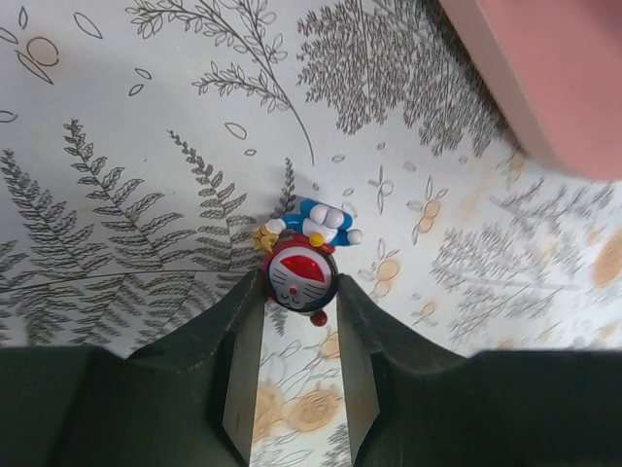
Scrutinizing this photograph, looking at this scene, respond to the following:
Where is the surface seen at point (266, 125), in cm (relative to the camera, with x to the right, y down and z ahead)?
(-1.3, -4.1, 13.8)

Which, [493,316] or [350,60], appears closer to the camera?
[350,60]

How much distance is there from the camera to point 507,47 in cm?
13.8

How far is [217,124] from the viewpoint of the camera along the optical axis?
0.429ft

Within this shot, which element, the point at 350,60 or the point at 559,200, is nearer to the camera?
the point at 350,60

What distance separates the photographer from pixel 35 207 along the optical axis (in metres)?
0.115

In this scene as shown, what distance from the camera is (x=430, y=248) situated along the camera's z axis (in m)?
0.195

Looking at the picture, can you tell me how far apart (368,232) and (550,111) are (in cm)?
9.1

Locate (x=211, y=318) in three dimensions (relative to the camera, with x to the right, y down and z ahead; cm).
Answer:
(-2.3, 2.1, 9.7)

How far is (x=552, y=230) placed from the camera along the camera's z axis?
237 mm

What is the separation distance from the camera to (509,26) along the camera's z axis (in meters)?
0.135

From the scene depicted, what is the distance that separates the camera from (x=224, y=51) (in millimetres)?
124

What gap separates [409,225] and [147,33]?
0.435ft

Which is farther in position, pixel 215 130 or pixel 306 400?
pixel 306 400

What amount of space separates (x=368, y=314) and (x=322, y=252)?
0.137 feet

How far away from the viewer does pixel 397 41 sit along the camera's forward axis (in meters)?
0.149

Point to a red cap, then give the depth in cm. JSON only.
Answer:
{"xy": [301, 274], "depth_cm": 13.6}

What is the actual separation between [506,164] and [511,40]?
77 millimetres
